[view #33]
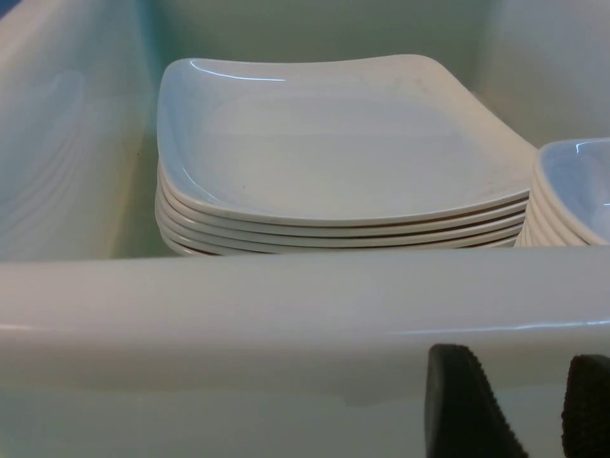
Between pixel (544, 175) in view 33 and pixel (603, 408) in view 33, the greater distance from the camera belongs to pixel (544, 175) in view 33.
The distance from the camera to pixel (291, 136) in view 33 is 39.9 cm.
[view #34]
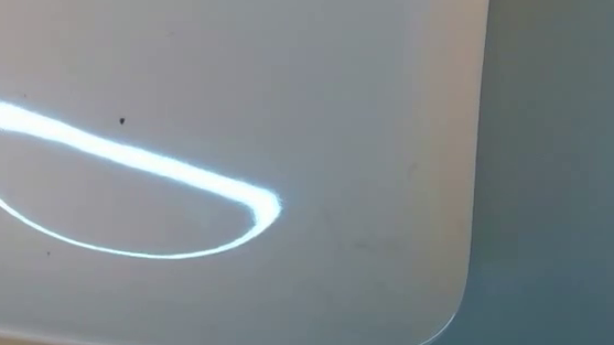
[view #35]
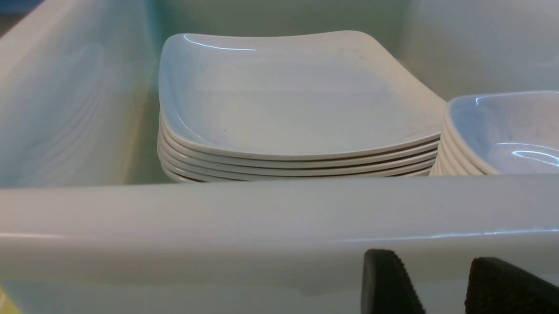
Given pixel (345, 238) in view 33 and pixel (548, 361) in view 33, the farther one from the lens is pixel (345, 238) in view 33.
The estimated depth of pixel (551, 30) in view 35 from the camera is 31.6 cm.
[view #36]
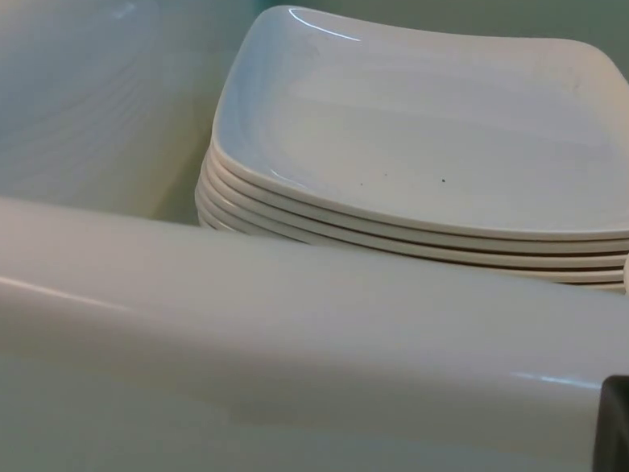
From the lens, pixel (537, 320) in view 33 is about 11.7 cm away.
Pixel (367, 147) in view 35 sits 30.7 cm from the camera.
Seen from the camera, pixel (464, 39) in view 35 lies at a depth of 42.5 cm.
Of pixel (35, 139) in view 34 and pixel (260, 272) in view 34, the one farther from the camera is pixel (260, 272) in view 34.
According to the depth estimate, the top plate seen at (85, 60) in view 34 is 25.4 cm from the camera.
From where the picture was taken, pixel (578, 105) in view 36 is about 43.0 cm away.
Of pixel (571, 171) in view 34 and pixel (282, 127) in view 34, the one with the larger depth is pixel (571, 171) in view 34.
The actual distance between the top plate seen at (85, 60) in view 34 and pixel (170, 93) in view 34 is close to 2.7 cm.
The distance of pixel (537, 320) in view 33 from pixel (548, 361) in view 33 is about 0.9 cm.
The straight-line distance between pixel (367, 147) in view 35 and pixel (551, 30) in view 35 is 15.7 cm.
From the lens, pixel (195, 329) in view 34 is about 26.2 cm away.
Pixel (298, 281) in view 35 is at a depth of 11.9 cm.
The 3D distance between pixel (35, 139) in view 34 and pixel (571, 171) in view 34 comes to 22.0 cm.
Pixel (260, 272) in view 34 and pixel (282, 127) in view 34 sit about 4.4 cm from each other.
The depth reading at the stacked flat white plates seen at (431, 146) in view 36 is 38.1 cm.
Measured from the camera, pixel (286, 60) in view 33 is 53.5 cm away.
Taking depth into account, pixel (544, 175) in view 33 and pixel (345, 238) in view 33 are 10.0 cm apart.
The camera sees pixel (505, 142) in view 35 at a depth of 25.9 cm.
